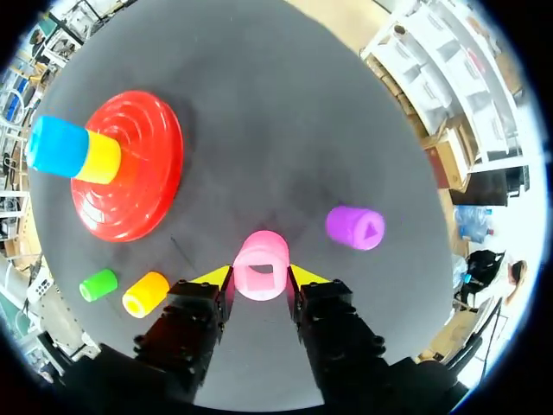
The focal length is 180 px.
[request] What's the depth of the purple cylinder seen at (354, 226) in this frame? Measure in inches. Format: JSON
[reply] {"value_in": 5.0}
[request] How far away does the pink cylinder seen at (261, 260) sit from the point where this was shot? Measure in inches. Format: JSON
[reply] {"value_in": 4.3}
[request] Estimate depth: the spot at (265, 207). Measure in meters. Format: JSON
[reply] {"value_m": 0.173}
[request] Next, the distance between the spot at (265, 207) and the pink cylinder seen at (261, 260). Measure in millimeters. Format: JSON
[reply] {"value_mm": 71}
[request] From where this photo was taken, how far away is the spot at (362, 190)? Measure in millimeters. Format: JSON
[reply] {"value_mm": 178}
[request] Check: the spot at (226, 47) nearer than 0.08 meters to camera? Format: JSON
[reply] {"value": false}
